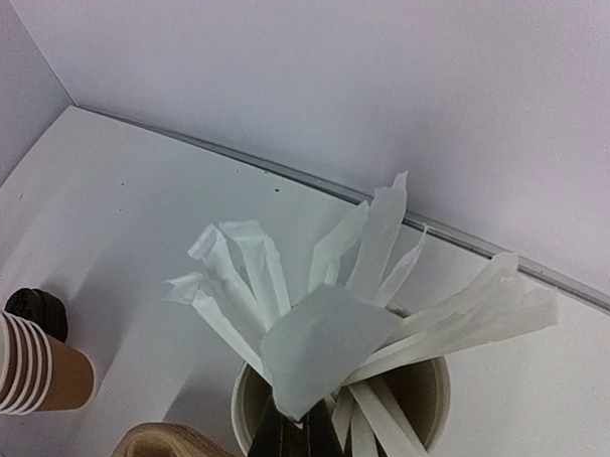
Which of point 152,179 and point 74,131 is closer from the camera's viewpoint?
point 152,179

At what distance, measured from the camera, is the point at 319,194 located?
386 mm

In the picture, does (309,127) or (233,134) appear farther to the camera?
(233,134)

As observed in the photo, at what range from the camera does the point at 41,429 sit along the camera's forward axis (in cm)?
26.7

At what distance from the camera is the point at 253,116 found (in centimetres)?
37.3

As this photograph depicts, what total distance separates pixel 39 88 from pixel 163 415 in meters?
0.602

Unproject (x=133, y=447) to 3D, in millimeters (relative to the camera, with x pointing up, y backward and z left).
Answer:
(-161, -198, 126)

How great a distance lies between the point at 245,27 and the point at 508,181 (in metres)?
0.270

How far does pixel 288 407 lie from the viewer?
0.085 meters

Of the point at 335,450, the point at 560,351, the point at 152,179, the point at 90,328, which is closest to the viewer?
the point at 335,450

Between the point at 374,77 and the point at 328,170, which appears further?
the point at 328,170

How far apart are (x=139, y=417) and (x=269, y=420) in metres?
0.290

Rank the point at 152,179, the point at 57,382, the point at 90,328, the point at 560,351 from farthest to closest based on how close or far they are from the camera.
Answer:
the point at 152,179, the point at 90,328, the point at 560,351, the point at 57,382

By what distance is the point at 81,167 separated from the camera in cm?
45.3

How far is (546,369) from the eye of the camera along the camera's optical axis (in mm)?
266

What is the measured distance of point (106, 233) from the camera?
38.7 centimetres

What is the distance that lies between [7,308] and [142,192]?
23.3cm

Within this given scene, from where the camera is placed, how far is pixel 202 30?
0.949 ft

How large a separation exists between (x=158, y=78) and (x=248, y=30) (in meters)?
0.177

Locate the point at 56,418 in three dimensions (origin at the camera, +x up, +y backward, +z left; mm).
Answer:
(-211, -275, 276)

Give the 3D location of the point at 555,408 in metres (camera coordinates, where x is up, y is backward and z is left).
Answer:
(-0.174, -0.246, -0.246)

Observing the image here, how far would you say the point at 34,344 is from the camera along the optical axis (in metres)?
0.212

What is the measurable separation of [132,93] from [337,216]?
35.3 cm
